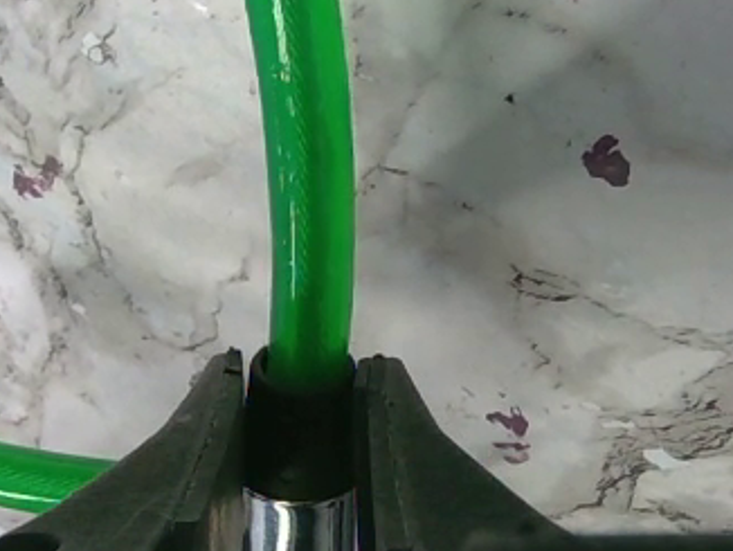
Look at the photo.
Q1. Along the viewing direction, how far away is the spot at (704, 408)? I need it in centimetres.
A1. 17.3 cm.

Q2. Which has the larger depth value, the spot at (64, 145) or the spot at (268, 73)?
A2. The spot at (64, 145).

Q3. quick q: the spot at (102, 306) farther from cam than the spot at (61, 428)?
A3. No.

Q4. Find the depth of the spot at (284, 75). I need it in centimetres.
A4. 11.0 cm.

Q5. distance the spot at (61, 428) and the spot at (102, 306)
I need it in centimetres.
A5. 10.0 cm.

